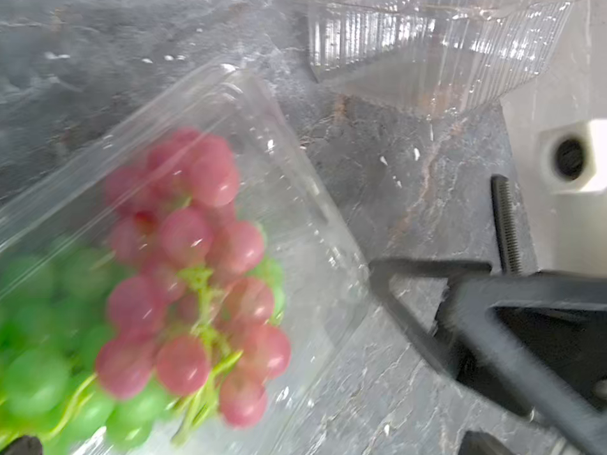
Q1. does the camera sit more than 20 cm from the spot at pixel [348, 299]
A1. Yes

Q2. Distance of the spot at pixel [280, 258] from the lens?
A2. The camera sees the spot at pixel [280, 258] at a depth of 26 cm.

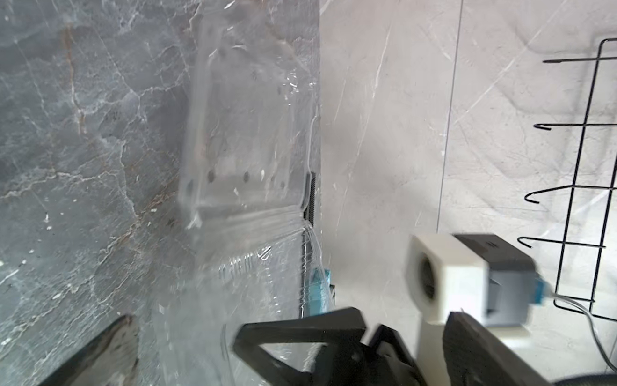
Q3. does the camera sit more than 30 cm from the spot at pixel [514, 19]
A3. Yes

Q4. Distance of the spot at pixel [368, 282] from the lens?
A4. The camera sees the spot at pixel [368, 282] at a depth of 62 cm.

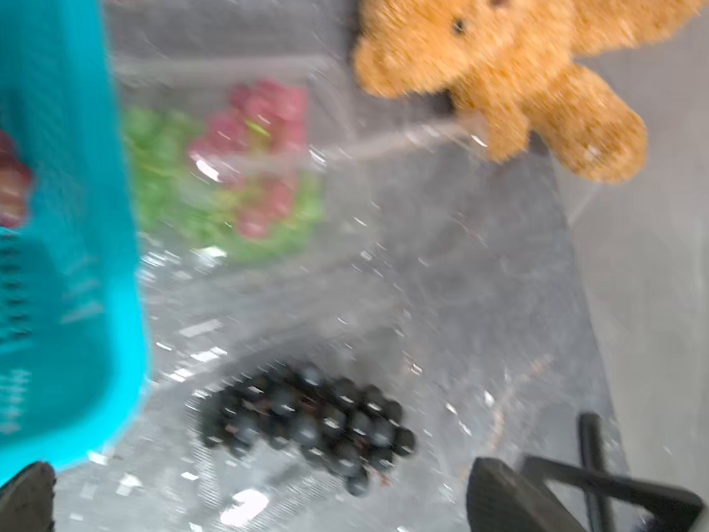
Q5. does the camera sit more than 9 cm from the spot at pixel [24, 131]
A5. Yes

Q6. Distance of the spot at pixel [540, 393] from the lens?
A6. The camera sees the spot at pixel [540, 393] at a depth of 47 cm.

